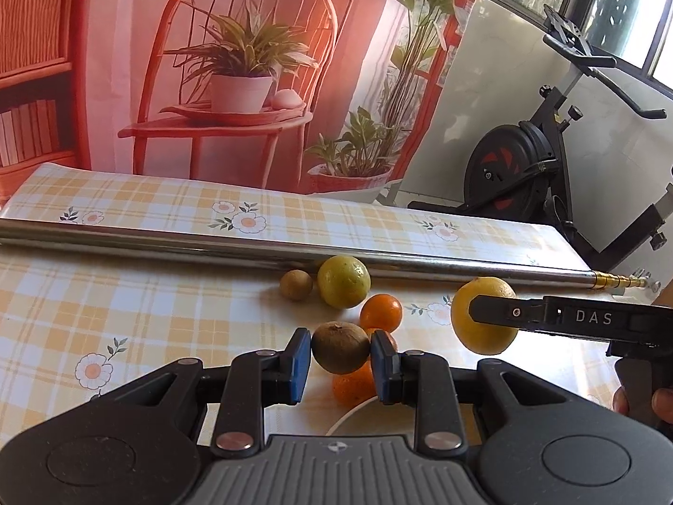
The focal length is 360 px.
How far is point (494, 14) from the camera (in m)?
1.098
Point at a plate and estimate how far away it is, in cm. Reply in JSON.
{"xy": [369, 418], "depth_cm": 21.9}
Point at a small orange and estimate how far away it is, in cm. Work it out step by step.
Pixel: (383, 309)
Edges: (361, 309), (402, 314)
Apparent size = √((402 − 361)² + (314 − 309)²) = 41 px
Real size ≈ 3.5 cm
Depth = focal length × real size / apparent size = 360 × 3.5 / 41 = 30.7 cm
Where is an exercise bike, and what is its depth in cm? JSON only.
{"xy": [517, 171], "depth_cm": 116.2}
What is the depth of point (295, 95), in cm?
74.2
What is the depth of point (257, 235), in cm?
36.8
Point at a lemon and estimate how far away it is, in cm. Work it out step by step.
Pixel: (343, 279)
Edges: (317, 282), (370, 282)
Apparent size = 370 − 317 = 53 px
Real size ≈ 4.6 cm
Depth = focal length × real size / apparent size = 360 × 4.6 / 53 = 31.2 cm
